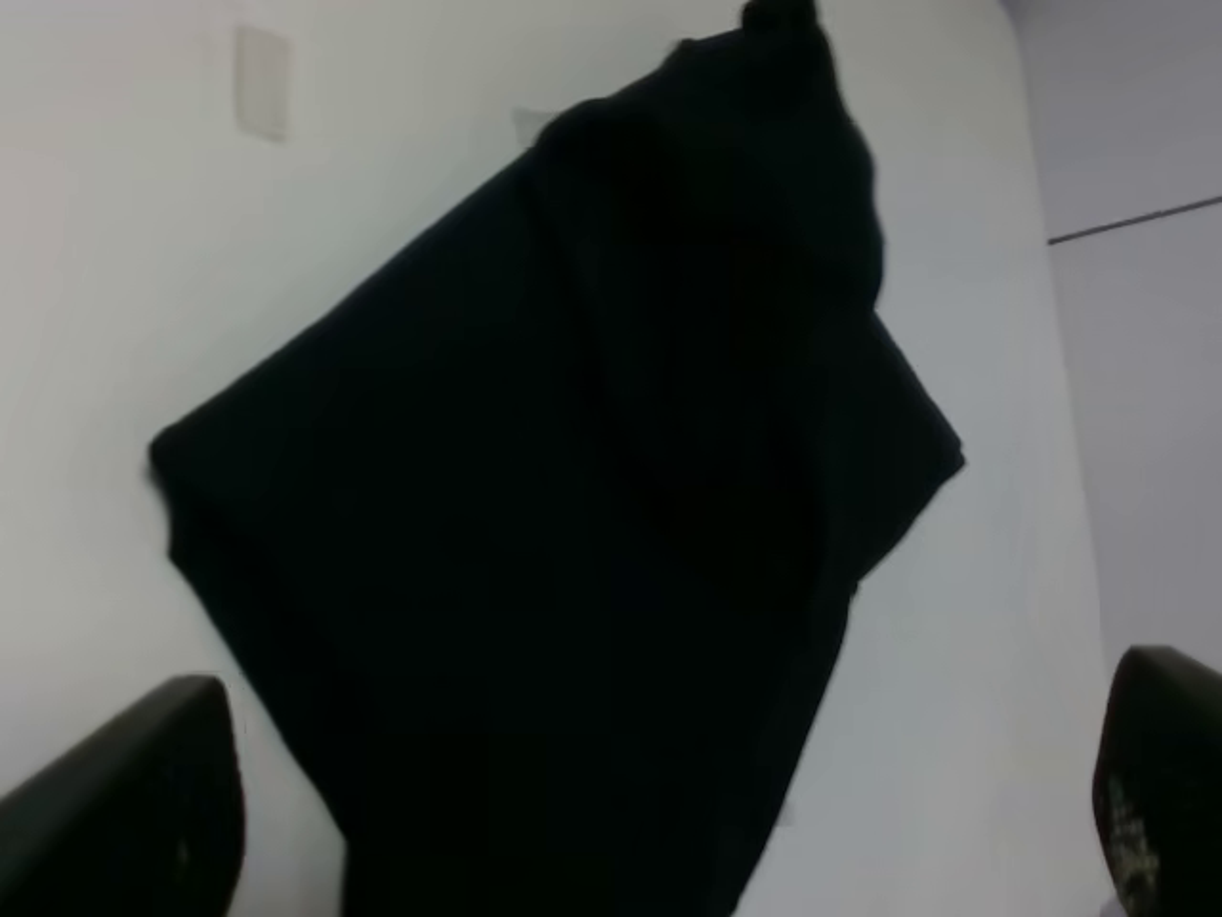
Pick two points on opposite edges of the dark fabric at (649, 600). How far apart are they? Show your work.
True size ≈ 22.1 cm
Opposite edges: (456, 210), (766, 834)
Size in the image = √((766 - 456)² + (834 - 210)²) = 697 px
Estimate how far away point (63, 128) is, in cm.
23.7
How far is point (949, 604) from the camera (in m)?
0.53
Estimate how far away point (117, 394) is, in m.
0.24
